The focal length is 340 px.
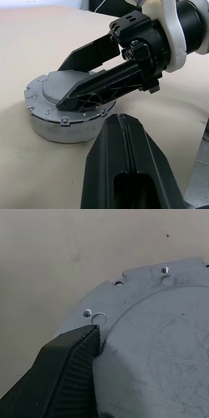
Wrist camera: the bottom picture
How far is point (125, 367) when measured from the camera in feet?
0.292

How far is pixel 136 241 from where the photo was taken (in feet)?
0.528

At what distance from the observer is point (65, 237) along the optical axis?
0.167 metres

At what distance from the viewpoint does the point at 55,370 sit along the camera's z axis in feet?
0.237

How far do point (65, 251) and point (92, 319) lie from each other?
6.8 centimetres

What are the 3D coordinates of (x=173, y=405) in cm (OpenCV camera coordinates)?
(1.7, 2.2, 8.1)

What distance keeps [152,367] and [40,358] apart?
0.028 m

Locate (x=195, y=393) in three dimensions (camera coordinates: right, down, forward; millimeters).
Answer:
(23, 20, 82)

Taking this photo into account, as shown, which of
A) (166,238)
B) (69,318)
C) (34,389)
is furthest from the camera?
(166,238)

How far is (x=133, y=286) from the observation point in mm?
108

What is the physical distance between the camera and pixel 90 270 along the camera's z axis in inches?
6.14

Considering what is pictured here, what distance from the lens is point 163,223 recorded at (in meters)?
0.164

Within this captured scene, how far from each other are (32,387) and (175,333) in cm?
4.1

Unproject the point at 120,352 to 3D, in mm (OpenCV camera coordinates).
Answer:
(4, 10, 92)

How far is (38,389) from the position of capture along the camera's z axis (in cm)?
6.8

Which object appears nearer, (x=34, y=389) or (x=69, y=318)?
(x=34, y=389)

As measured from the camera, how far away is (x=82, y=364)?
0.275ft

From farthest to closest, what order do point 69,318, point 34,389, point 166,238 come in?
point 166,238 → point 69,318 → point 34,389

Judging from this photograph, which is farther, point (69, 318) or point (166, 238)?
point (166, 238)
